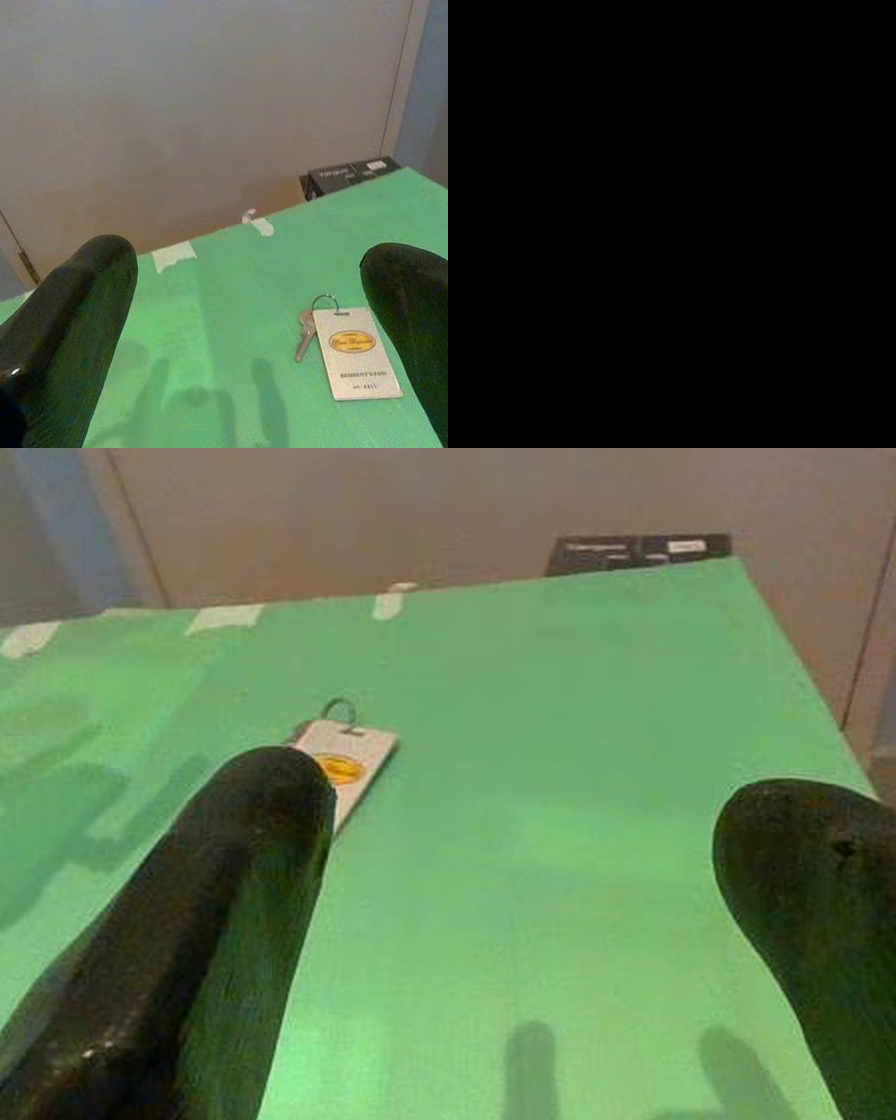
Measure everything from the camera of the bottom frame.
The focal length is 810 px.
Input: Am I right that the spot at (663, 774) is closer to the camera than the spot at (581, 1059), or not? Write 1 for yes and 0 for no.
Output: 0
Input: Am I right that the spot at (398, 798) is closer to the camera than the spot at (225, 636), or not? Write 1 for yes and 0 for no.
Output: 1
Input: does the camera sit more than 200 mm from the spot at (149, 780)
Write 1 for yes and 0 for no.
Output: 1
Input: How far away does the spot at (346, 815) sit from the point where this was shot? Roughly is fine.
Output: 385 mm.
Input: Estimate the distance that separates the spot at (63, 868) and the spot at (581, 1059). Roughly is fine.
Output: 255 mm.
